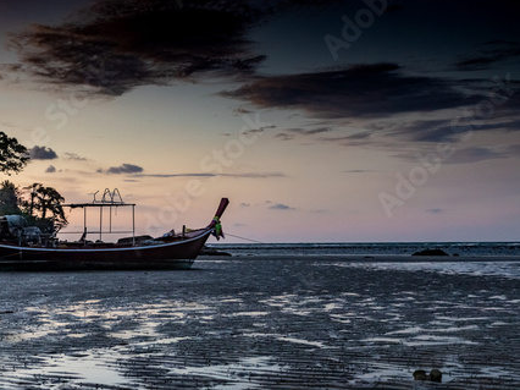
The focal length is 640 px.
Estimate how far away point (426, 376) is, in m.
7.688
